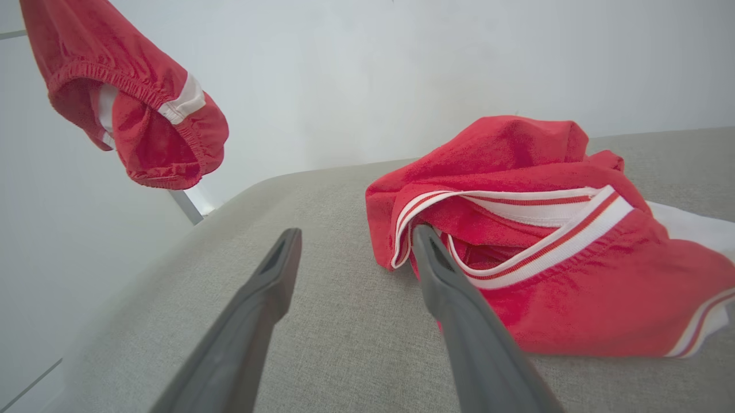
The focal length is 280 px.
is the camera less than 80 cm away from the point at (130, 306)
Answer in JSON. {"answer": true}
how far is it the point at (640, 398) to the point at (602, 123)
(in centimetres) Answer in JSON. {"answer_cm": 51.8}
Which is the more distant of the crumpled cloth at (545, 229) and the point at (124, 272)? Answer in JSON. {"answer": "point at (124, 272)"}
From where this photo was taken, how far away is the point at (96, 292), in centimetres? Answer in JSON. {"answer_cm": 89.9}
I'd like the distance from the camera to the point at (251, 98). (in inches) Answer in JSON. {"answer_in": 31.3}
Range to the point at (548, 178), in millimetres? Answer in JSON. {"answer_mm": 168}
